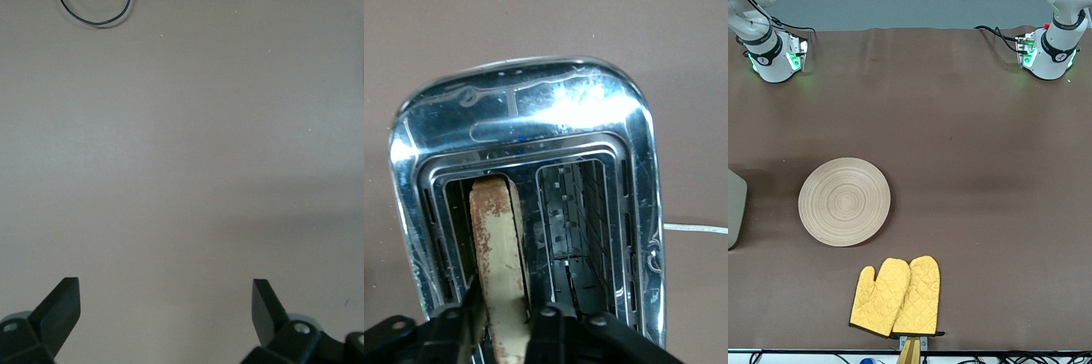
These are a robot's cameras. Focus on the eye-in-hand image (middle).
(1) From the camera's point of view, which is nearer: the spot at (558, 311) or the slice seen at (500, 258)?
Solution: The spot at (558, 311), by the look of it.
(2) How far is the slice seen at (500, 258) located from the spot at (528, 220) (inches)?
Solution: Somewhere around 1.3 in.
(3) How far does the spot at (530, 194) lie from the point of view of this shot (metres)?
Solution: Roughly 0.164 m from the viewpoint.
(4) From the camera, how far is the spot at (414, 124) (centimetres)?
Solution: I'd say 14.9 cm.
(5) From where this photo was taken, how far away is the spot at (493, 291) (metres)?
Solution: 0.142 m or so.
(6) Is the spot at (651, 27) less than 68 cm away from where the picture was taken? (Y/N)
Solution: Y
